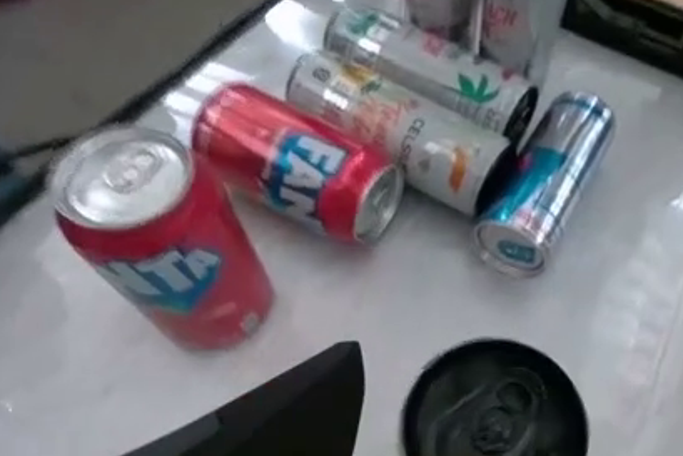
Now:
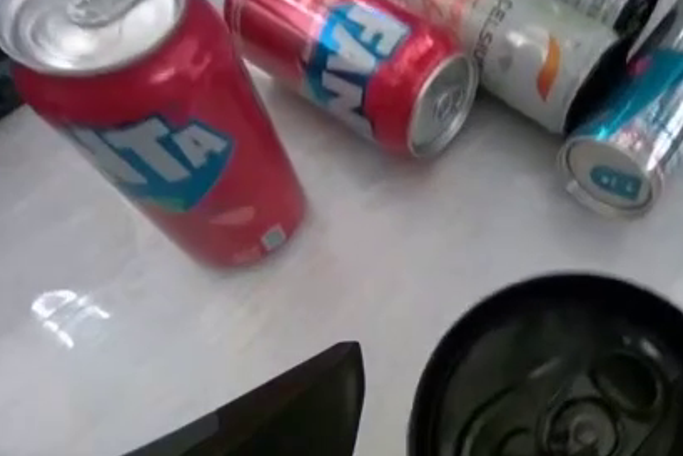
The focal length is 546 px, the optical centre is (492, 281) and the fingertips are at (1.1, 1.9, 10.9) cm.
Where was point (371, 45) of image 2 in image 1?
[319, 166]
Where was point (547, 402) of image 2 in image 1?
[473, 412]
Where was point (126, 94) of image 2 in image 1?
[153, 236]
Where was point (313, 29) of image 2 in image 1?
[270, 154]
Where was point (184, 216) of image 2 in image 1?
[184, 315]
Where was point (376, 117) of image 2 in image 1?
[327, 219]
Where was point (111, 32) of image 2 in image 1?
[139, 193]
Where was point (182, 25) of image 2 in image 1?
[193, 184]
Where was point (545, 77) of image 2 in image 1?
[455, 177]
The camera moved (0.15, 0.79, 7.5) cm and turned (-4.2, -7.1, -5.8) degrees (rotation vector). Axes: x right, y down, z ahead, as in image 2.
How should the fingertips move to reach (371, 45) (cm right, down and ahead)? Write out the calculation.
Match in image 1: (319, 166)
Lens distortion: small
Without the rotation = (319, 166) rotated by (4.2, 7.1, 5.8) degrees = (403, 114)
Shift in y = 114 − 45 = 69 px
Pixels from centre = 114 − 281 = -167 px
Depth = (focal length × move down − pixels from centre × move ahead) / shift = (546 × 0.79 − (-167) × 7.5) / 69 = (431.34 − (-1252.5)) / 69 = 1683.84 / 69 = 24.4 cm
Right of the camera = (x − centre x) × depth / focal length = (371 − 492) × 24.4 / 546 = -5.4 cm
Down from the camera = (y − centre y) × depth / focal length = (45 − 281) × 24.4 / 546 = -10.5 cm
From the fingertips = (right, down, depth) − fingertips = (-5.4, -10.5, 24.4) − (1.1, 1.9, 10.9) = (-6.5, -12.4, 13.5) cm
Between the fingers? no
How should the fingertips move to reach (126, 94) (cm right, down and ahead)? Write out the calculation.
Match in image 1: (153, 236)
Lens distortion: small
Without the rotation = (153, 236) rotated by (4.2, 7.1, 5.8) degrees = (245, 171)
Shift in x = 245 − 126 = 119 px
Pixels from centre = 245 − 492 = -247 px
Depth = (focal length × move right − pixels from centre × move ahead) / shift = (546 × 0.15 − (-247) × 7.5) / 119 = (81.9 − (-1852.5)) / 119 = 1934.4 / 119 = 16.3 cm
Right of the camera ≈ -11.1 cm
Down from the camera ≈ -5.6 cm
From the fingertips = (right, down, depth) − fingertips = (-11.1, -5.6, 16.3) − (1.1, 1.9, 10.9) = (-12.2, -7.5, 5.4) cm
Between the fingers? no
